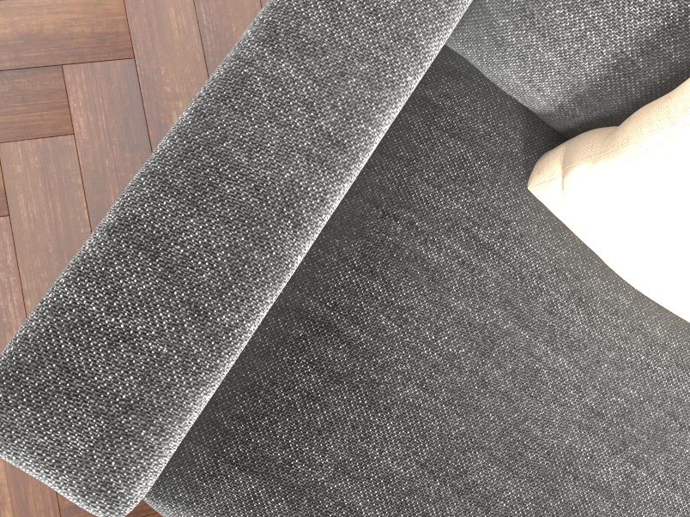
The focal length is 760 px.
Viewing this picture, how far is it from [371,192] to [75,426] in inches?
23.2

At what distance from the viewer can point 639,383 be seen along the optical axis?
1.24 meters

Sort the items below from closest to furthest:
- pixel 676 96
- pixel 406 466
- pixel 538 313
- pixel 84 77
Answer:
pixel 676 96 → pixel 406 466 → pixel 538 313 → pixel 84 77

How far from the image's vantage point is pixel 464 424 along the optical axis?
114 centimetres

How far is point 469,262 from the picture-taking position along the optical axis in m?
1.18

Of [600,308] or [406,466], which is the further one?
[600,308]

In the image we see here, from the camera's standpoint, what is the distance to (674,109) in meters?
0.97

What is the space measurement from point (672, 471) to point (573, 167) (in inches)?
20.5

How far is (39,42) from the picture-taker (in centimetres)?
140

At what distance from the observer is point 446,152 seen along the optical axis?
47.4 inches

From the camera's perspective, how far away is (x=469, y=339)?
3.80ft

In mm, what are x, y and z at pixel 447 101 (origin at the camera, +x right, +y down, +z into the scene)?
(165, -253, 1227)

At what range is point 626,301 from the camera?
4.11 feet

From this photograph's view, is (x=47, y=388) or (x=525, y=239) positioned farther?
(x=525, y=239)

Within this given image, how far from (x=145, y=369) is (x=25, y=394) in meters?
0.12

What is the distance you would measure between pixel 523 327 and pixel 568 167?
0.25m

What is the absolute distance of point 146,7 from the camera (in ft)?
4.83

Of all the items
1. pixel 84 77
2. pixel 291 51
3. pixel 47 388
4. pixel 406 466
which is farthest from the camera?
pixel 84 77

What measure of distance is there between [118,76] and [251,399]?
2.37ft

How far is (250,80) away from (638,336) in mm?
786

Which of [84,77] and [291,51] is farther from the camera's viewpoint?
[84,77]

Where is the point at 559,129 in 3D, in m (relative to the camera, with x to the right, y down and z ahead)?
(0.35, -0.21, 1.24)

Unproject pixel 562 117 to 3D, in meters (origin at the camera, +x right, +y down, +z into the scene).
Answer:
(0.34, -0.22, 1.20)
